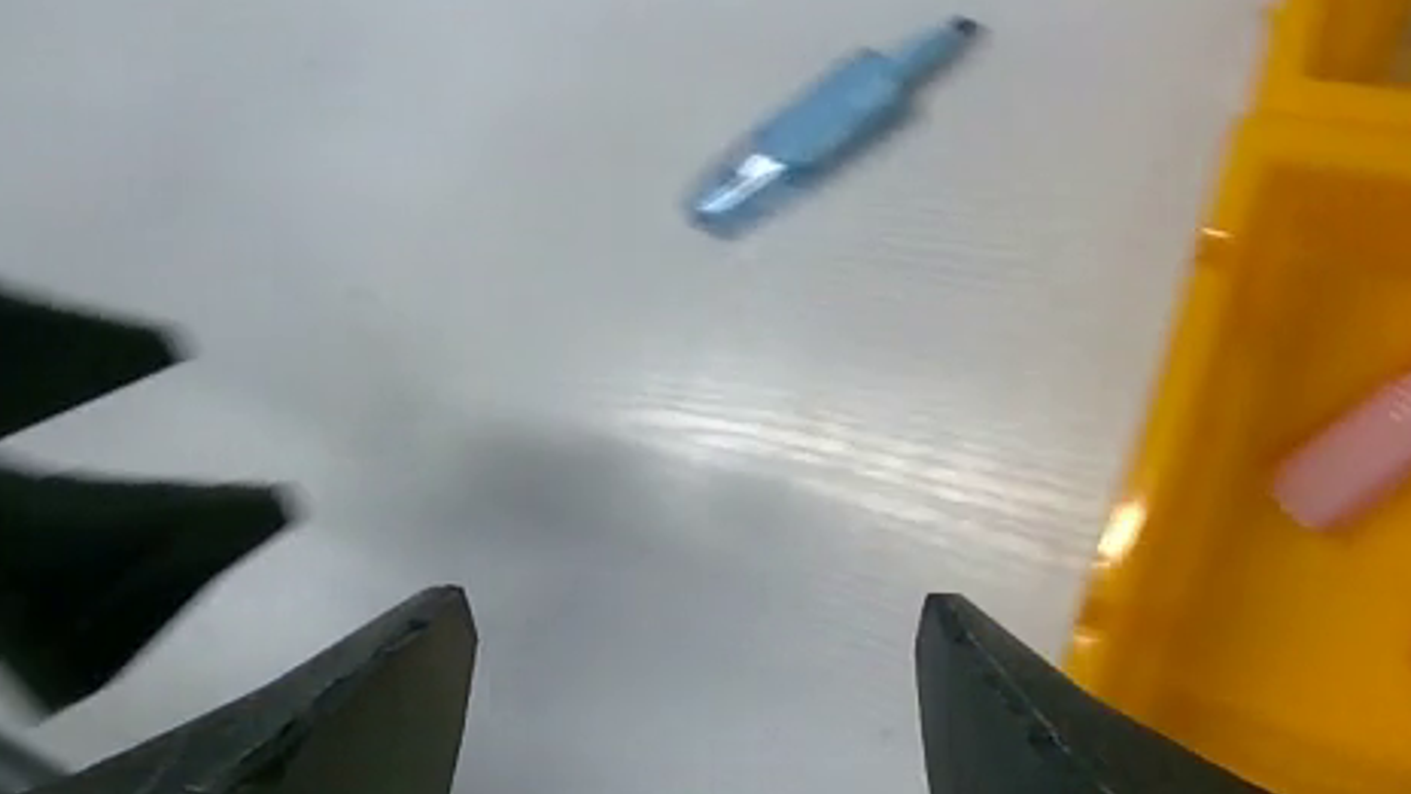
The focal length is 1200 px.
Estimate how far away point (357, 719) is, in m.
0.109
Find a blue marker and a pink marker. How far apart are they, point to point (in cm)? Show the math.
Blue marker: pixel (852, 104), depth ≈ 39.5 cm
Pink marker: pixel (1339, 473), depth ≈ 31.6 cm
Difference across the image ≈ 17.2 cm
Depth difference = 39.5 − 31.6 = 7.9 cm
Total distance = √(difference across the image² + depth difference²) = √(17.2² + 7.9²) = 18.9 cm
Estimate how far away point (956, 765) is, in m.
0.125
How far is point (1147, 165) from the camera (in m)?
0.362
